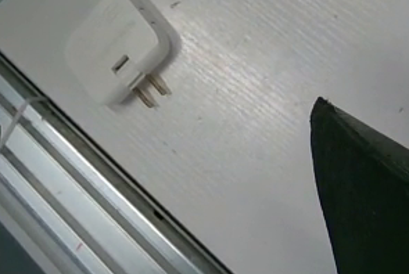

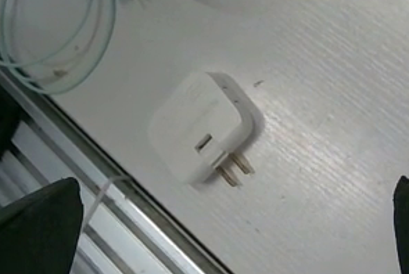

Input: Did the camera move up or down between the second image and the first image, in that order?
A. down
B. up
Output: A
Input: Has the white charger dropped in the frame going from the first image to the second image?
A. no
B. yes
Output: B
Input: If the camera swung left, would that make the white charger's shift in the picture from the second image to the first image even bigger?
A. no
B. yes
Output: A
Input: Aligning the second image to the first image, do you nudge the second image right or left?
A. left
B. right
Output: A
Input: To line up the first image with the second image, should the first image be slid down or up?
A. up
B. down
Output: B
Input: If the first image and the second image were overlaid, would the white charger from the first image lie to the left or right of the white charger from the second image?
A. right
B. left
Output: B
